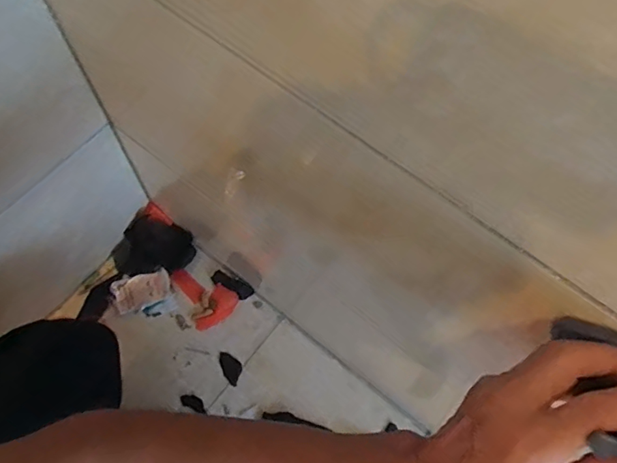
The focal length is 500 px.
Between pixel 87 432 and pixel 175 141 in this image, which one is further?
pixel 175 141

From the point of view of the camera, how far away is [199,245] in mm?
836

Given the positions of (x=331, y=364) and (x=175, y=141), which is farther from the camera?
(x=331, y=364)

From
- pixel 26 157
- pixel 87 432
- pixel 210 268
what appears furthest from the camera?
pixel 210 268

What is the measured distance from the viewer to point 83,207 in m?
0.683

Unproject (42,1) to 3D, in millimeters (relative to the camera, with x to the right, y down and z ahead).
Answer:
(-246, -212, 458)

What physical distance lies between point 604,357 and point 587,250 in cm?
6.5

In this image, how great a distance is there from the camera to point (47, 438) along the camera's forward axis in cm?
29.6

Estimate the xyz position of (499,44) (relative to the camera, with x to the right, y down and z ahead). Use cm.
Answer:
(7.2, -7.1, 18.8)

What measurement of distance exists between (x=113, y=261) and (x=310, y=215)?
1.115 feet

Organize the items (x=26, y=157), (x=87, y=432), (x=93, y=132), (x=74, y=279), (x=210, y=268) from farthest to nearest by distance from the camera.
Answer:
(x=210, y=268), (x=74, y=279), (x=93, y=132), (x=26, y=157), (x=87, y=432)

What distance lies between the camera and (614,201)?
0.209 metres

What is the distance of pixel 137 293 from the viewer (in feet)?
2.620

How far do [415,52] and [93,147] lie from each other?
522 millimetres

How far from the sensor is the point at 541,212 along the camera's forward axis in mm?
243

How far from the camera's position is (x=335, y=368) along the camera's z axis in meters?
0.795

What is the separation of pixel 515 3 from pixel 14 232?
606 millimetres

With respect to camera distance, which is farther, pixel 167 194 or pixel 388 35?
pixel 167 194

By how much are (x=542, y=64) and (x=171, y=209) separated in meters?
0.714

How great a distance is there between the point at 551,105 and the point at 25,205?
0.582 metres

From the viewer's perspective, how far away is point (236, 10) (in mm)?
582

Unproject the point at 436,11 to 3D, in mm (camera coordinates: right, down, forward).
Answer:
(50, -86, 194)

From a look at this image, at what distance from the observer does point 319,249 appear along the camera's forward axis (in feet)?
2.845
